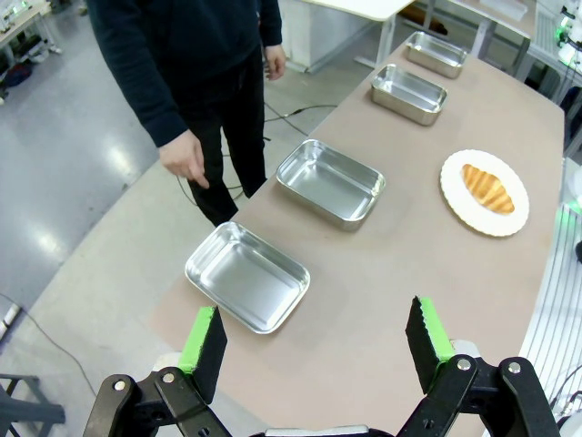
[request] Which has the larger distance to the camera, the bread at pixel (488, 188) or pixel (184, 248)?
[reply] My answer is pixel (184, 248).
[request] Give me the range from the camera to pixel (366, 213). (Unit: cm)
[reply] About 57.2 centimeters from the camera.
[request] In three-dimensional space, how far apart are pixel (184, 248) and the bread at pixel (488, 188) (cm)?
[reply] Somewhere around 139.6 centimeters.
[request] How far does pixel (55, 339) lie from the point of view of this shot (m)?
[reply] That's 1.359 meters.
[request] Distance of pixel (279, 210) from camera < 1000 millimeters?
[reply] Yes
